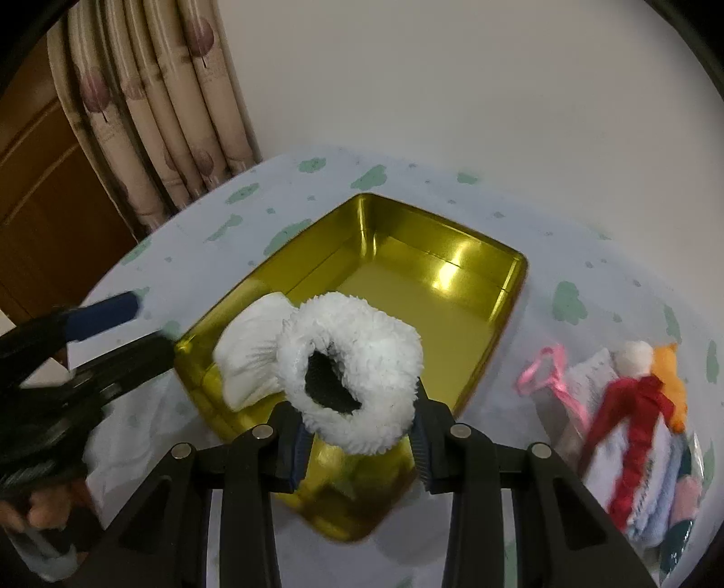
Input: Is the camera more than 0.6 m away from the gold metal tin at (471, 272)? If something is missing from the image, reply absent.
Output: No
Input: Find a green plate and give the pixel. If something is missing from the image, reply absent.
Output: absent
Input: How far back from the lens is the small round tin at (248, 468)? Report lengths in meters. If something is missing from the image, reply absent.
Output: absent
